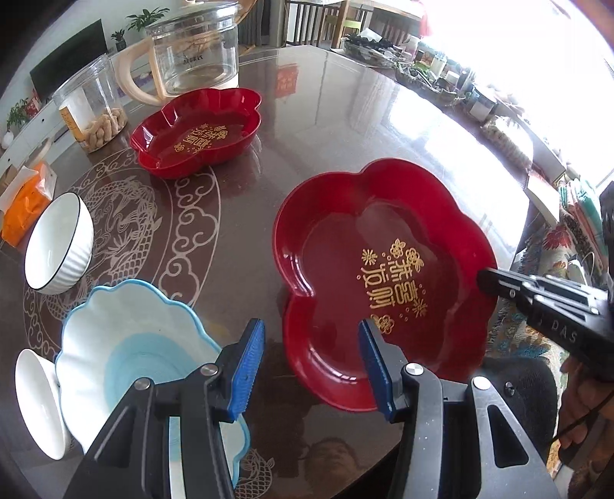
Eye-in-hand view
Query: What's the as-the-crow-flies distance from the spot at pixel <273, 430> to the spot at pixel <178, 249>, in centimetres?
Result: ~18.4 centimeters
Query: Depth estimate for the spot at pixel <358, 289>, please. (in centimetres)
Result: The spot at pixel <358, 289> sits about 18.1 centimeters away.
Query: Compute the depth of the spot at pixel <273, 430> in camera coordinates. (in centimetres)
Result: Looks like 15.4 centimeters.
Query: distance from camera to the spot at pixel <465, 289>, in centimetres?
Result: The depth is 18.2 centimeters.
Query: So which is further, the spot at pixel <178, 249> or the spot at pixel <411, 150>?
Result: That would be the spot at pixel <411, 150>.
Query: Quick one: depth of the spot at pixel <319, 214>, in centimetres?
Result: Depth: 19.1 centimeters.
